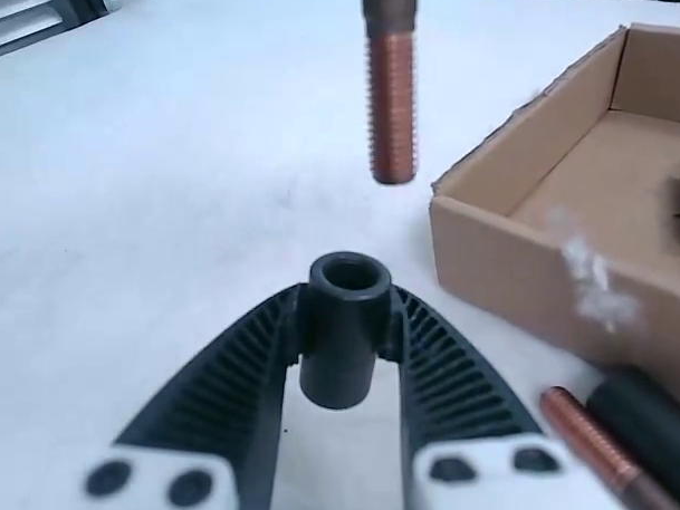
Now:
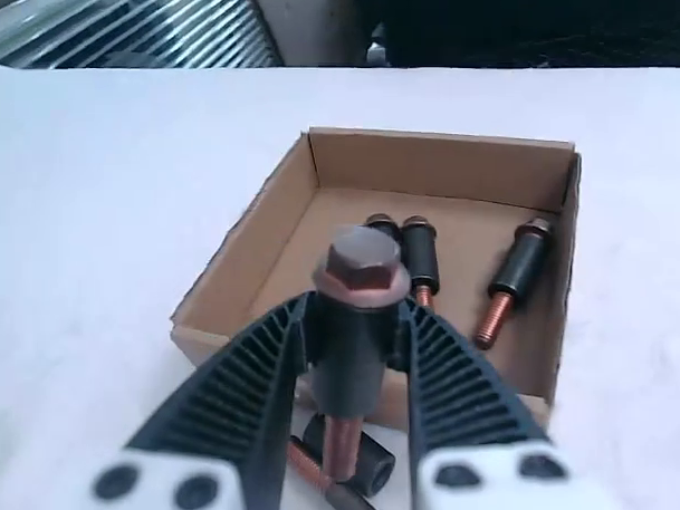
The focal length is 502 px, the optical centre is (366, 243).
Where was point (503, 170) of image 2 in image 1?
out of view
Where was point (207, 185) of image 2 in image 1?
[455, 94]
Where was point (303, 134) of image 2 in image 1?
[621, 28]
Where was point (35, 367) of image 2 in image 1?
[252, 219]
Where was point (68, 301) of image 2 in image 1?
[295, 169]
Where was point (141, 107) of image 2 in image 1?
hidden
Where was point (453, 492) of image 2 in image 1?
on the gripper
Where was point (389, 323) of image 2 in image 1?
on the gripper
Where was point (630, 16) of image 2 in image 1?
out of view
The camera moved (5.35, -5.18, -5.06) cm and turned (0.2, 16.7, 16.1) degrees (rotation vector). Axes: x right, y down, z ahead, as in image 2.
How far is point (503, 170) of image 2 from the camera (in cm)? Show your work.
Match in image 1: out of view, so can't triangulate
Estimated depth ≈ 27.6 cm
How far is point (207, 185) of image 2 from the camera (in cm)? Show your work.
Match in image 1: (455, 94)
Lens distortion: small
With the camera's turn undone = (455, 94) rotated by (-0.2, -16.7, -16.1) degrees = (265, 97)
Disparity in y = 97 − 185 = -88 px
Pixels from centre = 97 − 243 = -146 px
Depth = (focal length × move down − pixels from centre × move ahead) / disparity = (502 × (-5.18) − (-146) × (-5.06)) / (-88) = (-2600.36 − 738.76) / (-88) = -3339.12 / (-88) = 37.9 cm
